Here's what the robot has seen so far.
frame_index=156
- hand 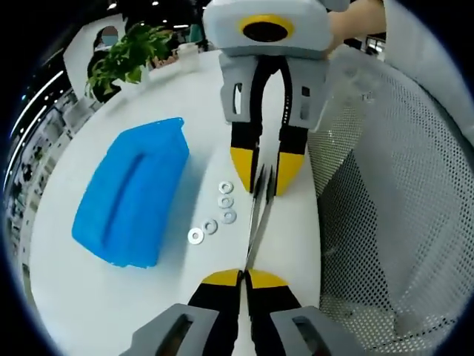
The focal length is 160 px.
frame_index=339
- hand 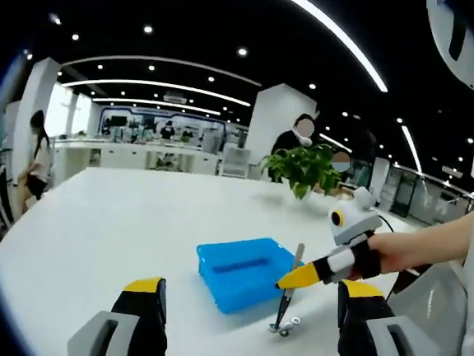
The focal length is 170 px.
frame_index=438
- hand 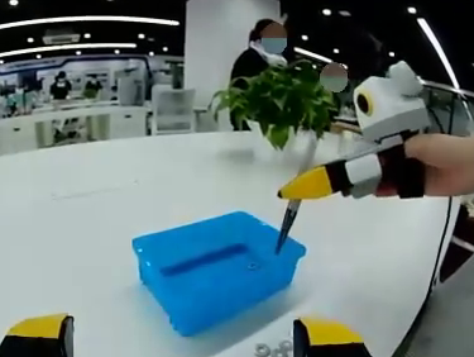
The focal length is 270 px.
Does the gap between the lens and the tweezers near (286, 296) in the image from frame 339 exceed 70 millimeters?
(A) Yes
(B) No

(A)

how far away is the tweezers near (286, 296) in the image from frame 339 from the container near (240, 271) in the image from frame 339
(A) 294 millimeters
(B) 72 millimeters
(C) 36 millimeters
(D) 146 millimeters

(D)

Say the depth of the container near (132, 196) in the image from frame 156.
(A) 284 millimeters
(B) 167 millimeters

(B)

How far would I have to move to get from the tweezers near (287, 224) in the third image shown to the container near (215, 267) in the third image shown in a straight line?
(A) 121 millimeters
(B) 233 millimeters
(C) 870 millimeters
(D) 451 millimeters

(A)

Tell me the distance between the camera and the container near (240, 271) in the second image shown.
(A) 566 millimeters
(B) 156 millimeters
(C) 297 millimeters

(C)

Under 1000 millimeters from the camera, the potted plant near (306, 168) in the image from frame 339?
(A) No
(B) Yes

(B)

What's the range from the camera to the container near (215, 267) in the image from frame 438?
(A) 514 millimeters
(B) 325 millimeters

(B)

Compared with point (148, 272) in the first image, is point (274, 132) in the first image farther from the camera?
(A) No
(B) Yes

(B)

